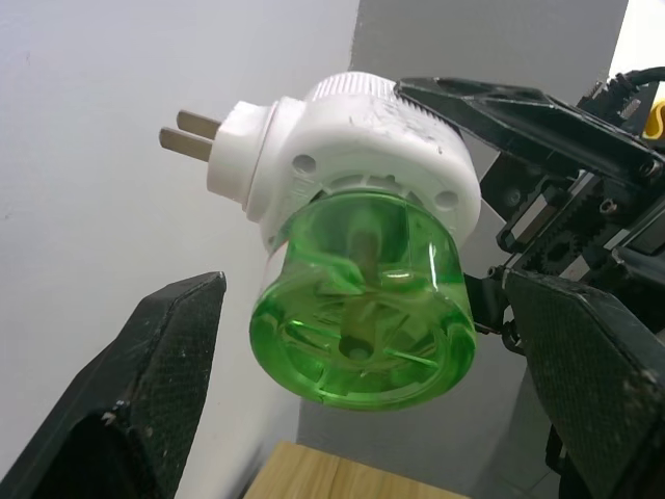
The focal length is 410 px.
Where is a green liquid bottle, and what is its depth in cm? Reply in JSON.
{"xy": [361, 326], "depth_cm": 9.2}
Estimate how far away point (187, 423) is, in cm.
7.7
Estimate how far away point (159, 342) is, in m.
0.067
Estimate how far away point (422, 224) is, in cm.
9.9
